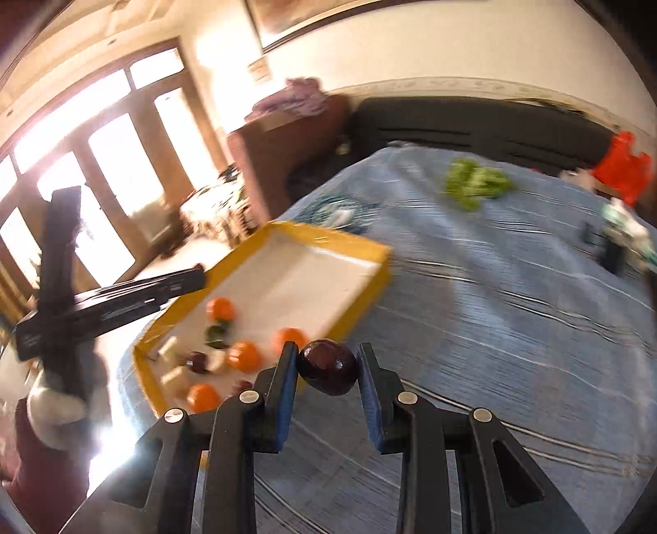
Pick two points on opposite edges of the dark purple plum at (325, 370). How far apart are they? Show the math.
True size ≈ 2.4 cm
Edges: (315, 388), (341, 343)
Size in pixels = √((341 − 315)² + (388 − 343)²) = 52 px
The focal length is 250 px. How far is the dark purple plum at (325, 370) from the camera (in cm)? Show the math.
Distance = focal length × true size / size in pixels = 250 × 2.4 / 52 = 11.5 cm
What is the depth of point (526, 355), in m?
0.184
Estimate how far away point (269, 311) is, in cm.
32.0
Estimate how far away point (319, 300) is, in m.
0.314
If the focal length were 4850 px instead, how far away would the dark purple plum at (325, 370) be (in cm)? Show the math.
Distance = focal length × true size / size in pixels = 4850 × 2.4 / 52 = 223.8 cm
